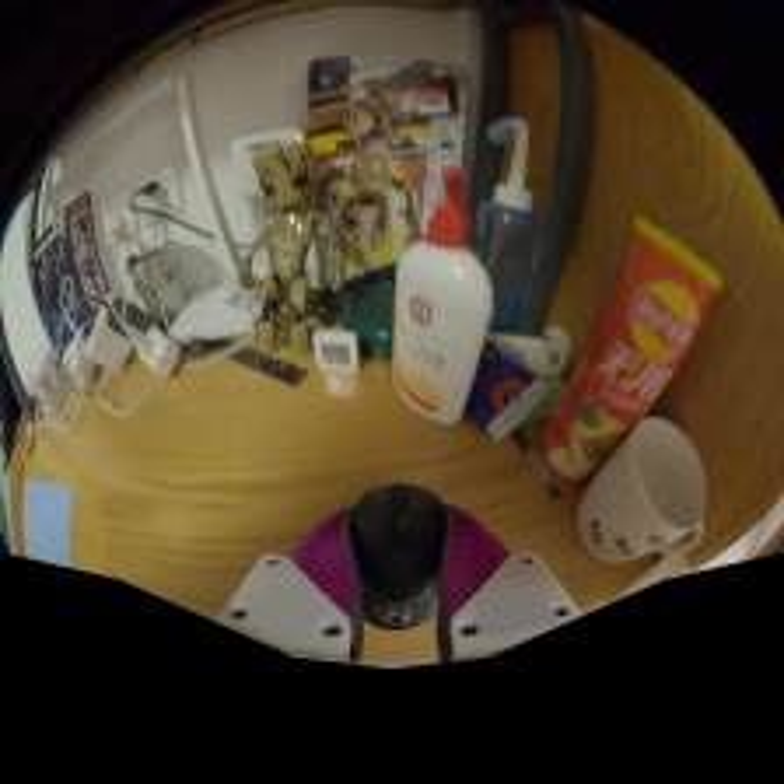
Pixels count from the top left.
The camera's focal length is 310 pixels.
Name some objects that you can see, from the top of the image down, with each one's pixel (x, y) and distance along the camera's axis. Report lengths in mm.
1. gold robot figurine: [285, 173]; 238 mm
2. blue pump bottle: [509, 232]; 259 mm
3. white lotion bottle: [442, 292]; 183 mm
4. white power adapter: [155, 348]; 285 mm
5. small white digital clock: [334, 348]; 297 mm
6. black remote control: [260, 362]; 321 mm

